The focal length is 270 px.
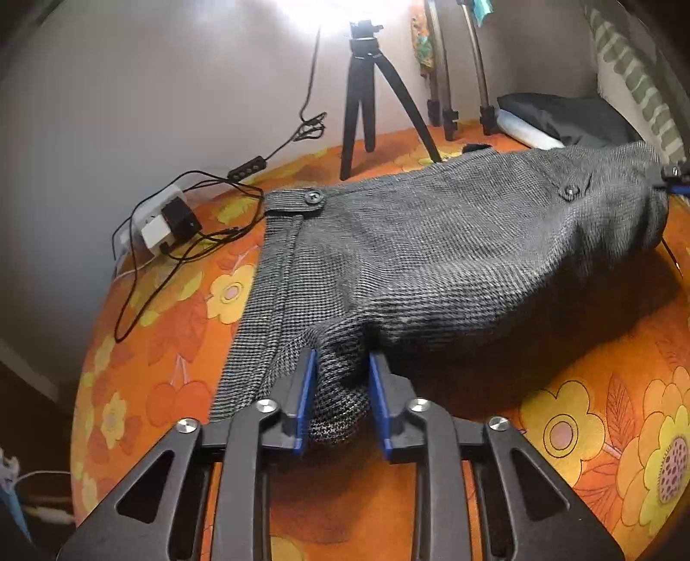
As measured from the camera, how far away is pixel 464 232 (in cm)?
17.7

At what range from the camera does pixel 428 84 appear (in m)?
0.331

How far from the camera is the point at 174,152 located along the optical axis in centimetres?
32.0

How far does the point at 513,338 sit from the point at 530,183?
0.157 metres

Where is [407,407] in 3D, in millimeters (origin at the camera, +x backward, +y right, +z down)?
(-75, 21, 38)

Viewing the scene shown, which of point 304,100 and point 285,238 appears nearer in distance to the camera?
point 285,238

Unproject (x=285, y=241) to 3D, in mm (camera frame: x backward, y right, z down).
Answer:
(-212, -45, -37)

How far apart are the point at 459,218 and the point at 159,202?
0.398 m

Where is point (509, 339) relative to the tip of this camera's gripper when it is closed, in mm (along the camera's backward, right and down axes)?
(-7, 105, -2)

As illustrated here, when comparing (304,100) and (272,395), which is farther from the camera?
(304,100)

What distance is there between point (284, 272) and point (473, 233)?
5.57 inches

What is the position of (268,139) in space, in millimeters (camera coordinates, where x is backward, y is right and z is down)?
(-355, -111, -227)

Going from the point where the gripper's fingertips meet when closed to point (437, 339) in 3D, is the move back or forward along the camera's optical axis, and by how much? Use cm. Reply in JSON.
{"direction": "back", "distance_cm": 2.4}

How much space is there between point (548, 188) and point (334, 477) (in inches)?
11.32

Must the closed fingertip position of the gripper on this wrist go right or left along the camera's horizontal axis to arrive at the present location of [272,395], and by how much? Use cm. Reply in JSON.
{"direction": "left", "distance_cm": 2.3}

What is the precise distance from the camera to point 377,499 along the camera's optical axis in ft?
0.341

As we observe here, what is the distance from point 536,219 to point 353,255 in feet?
0.505

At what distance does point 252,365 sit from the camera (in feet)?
0.463

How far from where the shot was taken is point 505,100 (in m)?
0.304

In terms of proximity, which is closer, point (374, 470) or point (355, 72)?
point (374, 470)

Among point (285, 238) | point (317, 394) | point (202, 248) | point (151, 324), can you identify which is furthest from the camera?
point (202, 248)

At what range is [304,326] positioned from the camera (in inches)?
6.21

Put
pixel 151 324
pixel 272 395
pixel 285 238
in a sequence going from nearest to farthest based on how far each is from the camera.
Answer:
pixel 272 395 → pixel 285 238 → pixel 151 324

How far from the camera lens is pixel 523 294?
3.67 inches

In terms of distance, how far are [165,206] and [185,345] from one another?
9.62 inches

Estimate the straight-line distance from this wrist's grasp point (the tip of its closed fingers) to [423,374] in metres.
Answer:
0.051

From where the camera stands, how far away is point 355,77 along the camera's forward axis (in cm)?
22.0
